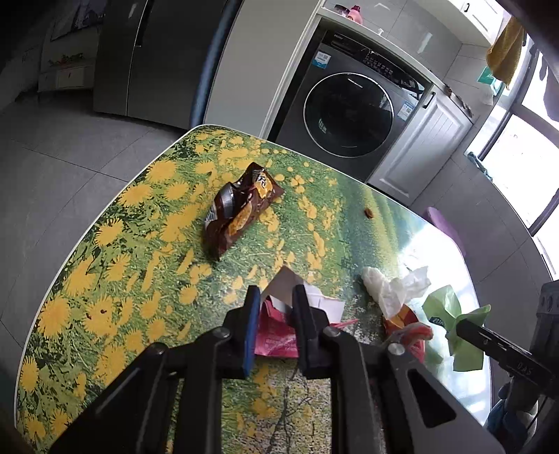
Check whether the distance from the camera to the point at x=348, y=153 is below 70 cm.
nope
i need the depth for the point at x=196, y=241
It's roughly 16.1 cm from the lens.
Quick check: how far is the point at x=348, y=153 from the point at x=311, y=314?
The distance is about 116.2 cm.
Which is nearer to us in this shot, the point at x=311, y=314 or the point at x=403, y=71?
The point at x=311, y=314 is closest.
